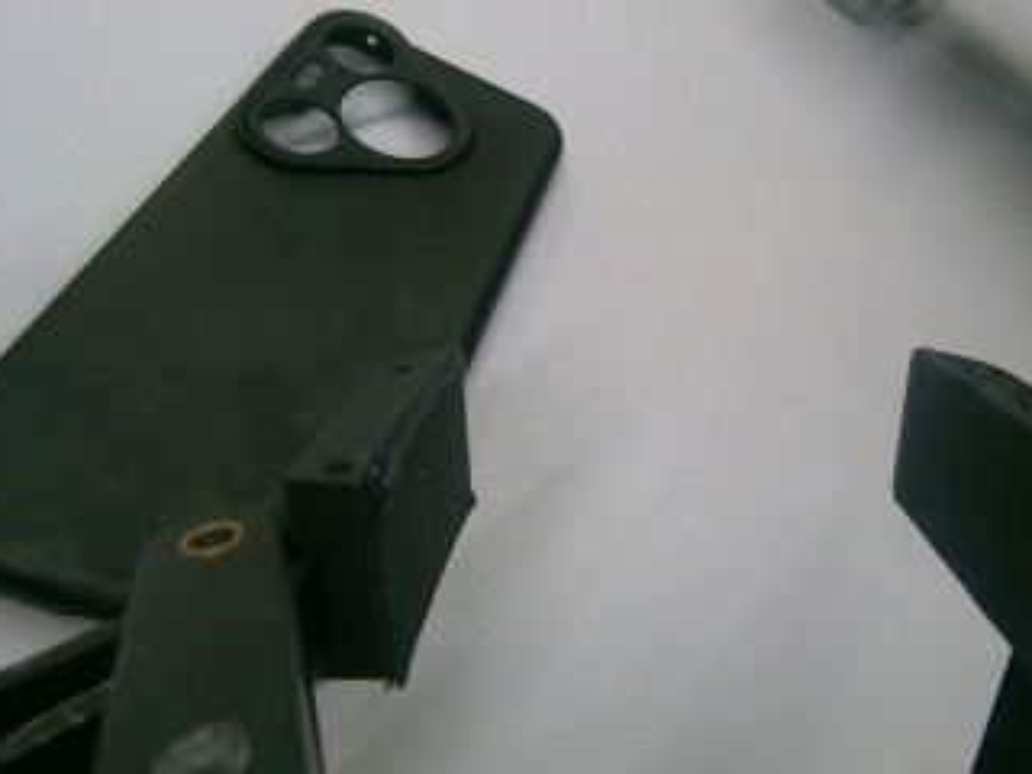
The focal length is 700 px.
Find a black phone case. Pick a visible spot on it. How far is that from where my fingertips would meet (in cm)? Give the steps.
Where the fingertips would meet: at (675, 399), depth: about 11.2 cm
Black phone case: at (298, 266), depth: about 15.4 cm
Ahead = object depth - fingertip depth = 15.4 - 11.2 = 4.2 cm
Right of the fingertips: about -7.9 cm
Down from the fingertips: about -2.9 cm
Straight-line distance = sqrt(ahead^2 + right^2 + down^2) = sqrt(4.2^2 + (-7.9)^2 + (-2.9)^2) = 9.4 cm
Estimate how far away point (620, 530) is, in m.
0.17
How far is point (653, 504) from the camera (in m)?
0.17
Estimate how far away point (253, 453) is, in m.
0.13
